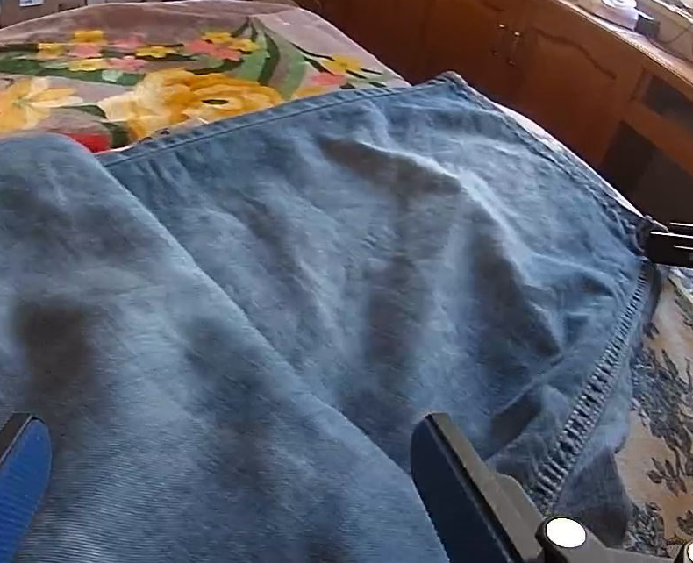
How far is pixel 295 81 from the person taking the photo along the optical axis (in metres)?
0.976

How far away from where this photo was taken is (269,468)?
12.9cm

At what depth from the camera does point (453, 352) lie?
207mm

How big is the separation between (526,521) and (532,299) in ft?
0.543

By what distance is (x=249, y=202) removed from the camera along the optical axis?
0.234 m

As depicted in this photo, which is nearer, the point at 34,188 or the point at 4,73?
the point at 34,188

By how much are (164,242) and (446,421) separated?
0.391 feet

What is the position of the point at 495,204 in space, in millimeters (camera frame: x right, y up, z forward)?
(84, 42, 294)

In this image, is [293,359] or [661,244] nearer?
[293,359]

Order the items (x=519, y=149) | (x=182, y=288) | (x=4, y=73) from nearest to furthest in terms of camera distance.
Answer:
(x=182, y=288)
(x=519, y=149)
(x=4, y=73)

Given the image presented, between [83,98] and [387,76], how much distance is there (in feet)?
1.995

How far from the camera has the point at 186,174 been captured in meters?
0.230

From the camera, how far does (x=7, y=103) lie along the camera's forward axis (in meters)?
0.741

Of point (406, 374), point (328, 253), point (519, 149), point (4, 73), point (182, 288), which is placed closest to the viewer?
point (182, 288)

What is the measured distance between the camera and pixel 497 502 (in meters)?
0.082

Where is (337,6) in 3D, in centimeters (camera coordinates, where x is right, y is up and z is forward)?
(0.7, 97.9, 177.5)

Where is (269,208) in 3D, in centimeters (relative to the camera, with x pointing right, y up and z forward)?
(-3.3, 3.2, 23.5)

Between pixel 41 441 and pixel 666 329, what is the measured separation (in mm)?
311

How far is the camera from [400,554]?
4.74 inches

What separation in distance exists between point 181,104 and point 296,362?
30.28 inches

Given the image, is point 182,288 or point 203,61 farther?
point 203,61

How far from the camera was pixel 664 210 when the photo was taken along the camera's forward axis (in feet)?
4.141

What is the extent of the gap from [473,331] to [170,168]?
147 mm
